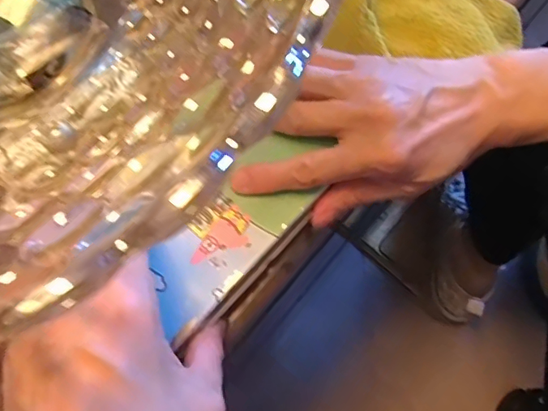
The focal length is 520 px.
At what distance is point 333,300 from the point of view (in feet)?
2.34

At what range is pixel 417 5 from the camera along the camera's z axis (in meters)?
0.31

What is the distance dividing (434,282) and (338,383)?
0.600ft

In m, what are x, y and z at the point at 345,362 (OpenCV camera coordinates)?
(0.097, 0.204, 0.694)

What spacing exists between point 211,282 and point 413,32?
0.628 ft

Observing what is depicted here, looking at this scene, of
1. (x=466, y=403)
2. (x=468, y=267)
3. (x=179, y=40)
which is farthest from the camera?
(x=466, y=403)

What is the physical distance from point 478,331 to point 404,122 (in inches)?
20.13

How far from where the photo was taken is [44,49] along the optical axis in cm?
21.1

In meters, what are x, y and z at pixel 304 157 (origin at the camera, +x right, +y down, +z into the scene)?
(0.015, -0.024, 0.248)

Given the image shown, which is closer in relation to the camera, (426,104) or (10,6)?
(10,6)

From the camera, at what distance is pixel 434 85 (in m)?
0.25

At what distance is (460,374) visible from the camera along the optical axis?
664 millimetres

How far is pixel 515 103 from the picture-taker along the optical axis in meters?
0.25

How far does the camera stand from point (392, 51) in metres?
0.30

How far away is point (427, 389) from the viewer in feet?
2.20

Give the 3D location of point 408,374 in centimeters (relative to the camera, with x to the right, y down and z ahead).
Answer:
(17.6, 21.6, 68.0)

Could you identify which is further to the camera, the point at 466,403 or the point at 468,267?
the point at 466,403

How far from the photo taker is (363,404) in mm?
678

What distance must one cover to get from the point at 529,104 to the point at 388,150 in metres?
0.08

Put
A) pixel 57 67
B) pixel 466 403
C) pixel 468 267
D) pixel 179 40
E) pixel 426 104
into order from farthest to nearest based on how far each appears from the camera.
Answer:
pixel 466 403, pixel 468 267, pixel 426 104, pixel 57 67, pixel 179 40

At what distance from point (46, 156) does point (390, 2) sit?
22.5 cm

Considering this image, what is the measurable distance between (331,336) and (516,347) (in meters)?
0.23

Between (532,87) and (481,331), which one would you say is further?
(481,331)
